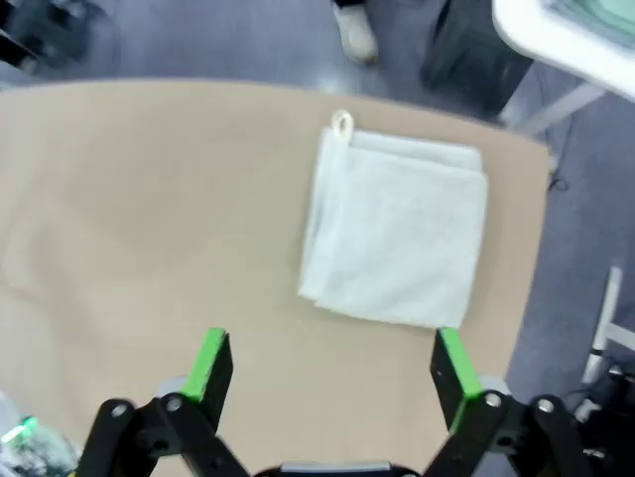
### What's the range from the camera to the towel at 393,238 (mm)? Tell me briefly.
365 mm or so.

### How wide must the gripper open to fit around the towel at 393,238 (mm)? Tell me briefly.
I'd say 185 mm.

